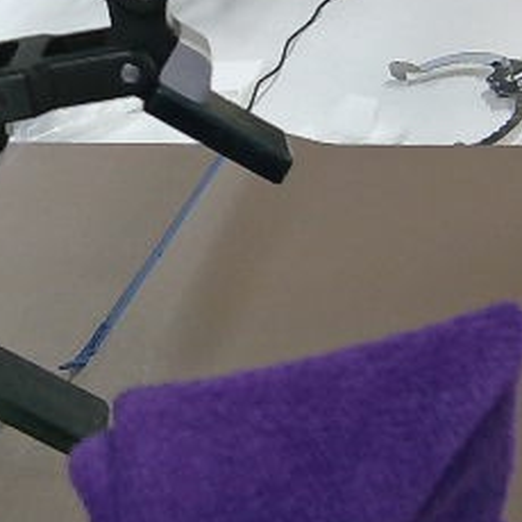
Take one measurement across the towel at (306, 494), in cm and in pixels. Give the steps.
Actual span ≈ 5.6 cm
Endpoints: (90, 512), (506, 479)
Apparent span = √((506 − 90)² + (512 − 479)²) = 417 px
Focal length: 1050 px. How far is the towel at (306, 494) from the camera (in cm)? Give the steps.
Depth = focal length × actual span / apparent span = 1050 × 5.6 / 417 = 14.1 cm
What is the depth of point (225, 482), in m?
0.136
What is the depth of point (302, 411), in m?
0.140
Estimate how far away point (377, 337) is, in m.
0.628
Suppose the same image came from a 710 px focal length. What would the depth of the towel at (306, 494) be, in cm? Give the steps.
Depth = focal length × actual span / apparent span = 710 × 5.6 / 417 = 9.5 cm
